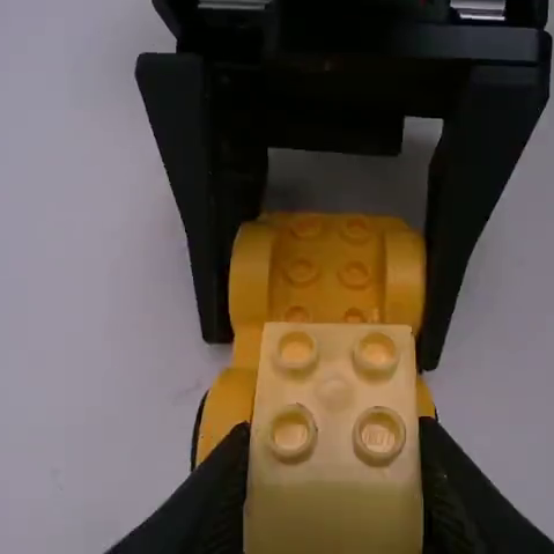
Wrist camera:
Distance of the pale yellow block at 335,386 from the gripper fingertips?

1.5 cm

